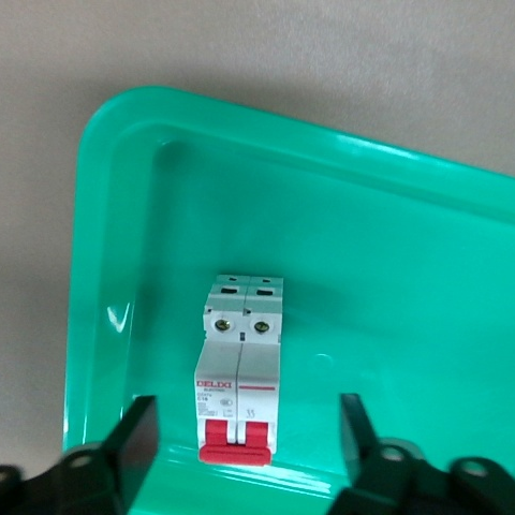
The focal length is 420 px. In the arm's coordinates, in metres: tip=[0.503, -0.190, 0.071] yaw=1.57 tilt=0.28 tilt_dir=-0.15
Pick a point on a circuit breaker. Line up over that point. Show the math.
Circuit breaker: at (237, 369)
Going straight down, the gripper lands at: (249, 394)
Offset right in the picture ≈ -0.005 m
Offset up in the picture ≈ 0.009 m
Picture right, in the arm's axes = (cos(yaw), sin(yaw)) = (cos(1.57), sin(1.57)) = (0.001, 1.000)
Picture up, in the arm's axes = (-sin(yaw), cos(yaw)) = (-1.000, 0.001)
Move = offset right · picture right + offset up · picture up = -0.005 · (0.001, 1.000) + 0.009 · (-1.000, 0.001) = (-0.009, -0.005) m
New position = tip + move = (0.503, -0.190) + (-0.009, -0.005) = (0.494, -0.195) m
Distance to move = √((-0.009)² + (-0.005)²) = 0.010 m
Lined up before moving (within 0.02 m)? 0.010 < 0.02, so yes
